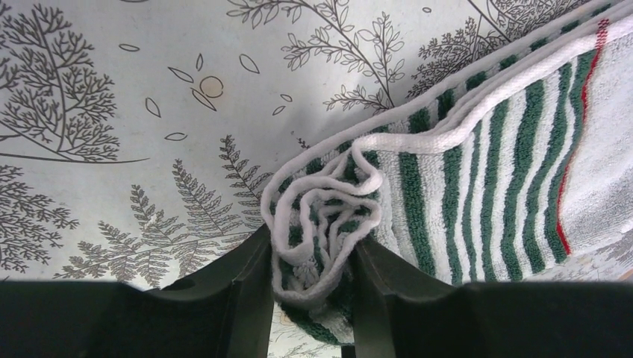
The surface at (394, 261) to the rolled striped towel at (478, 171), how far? 3.2 inches.
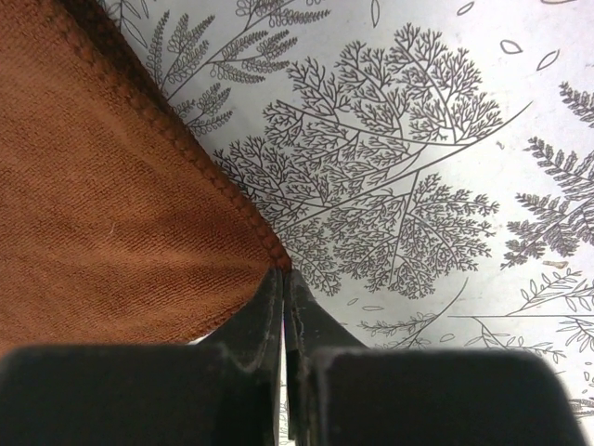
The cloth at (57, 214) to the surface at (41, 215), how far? 0.3 inches.
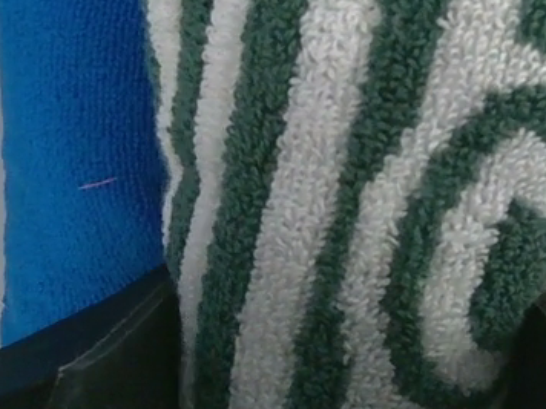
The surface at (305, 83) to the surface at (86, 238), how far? 2.7 inches.
